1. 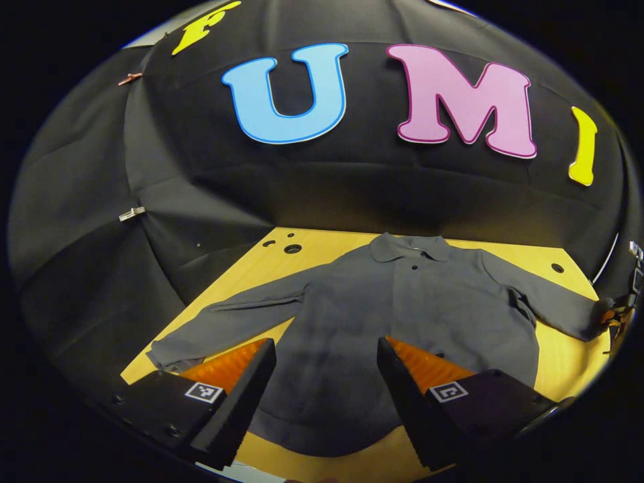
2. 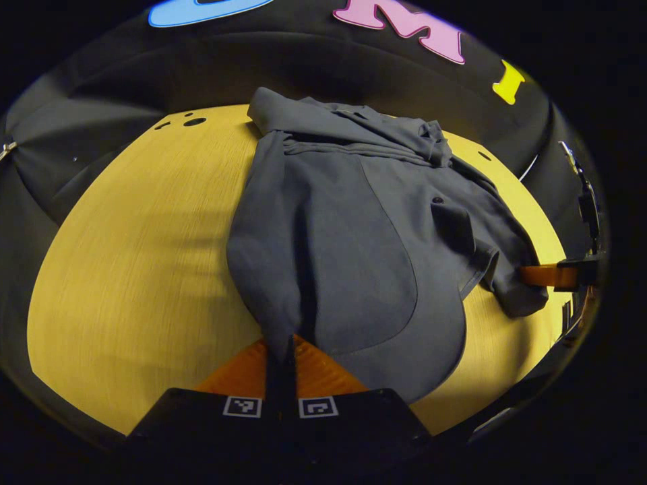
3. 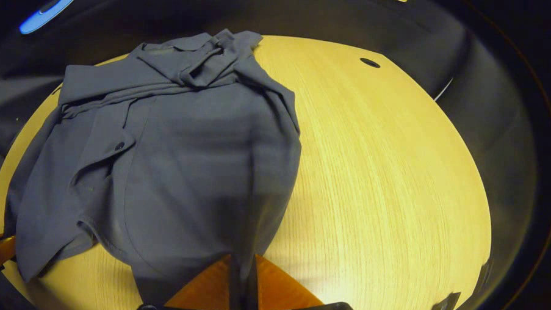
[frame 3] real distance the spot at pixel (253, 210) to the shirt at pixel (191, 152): 90 mm
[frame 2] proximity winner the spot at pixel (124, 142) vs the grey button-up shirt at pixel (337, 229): the grey button-up shirt at pixel (337, 229)
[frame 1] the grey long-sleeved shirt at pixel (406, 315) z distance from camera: 339 mm
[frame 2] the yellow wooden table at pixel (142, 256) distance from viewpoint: 148 mm
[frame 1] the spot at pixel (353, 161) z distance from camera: 479 mm
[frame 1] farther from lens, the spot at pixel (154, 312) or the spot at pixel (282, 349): the spot at pixel (154, 312)
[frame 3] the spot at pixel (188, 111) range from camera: 219 mm
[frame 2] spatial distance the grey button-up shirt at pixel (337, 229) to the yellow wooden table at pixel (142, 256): 188 mm
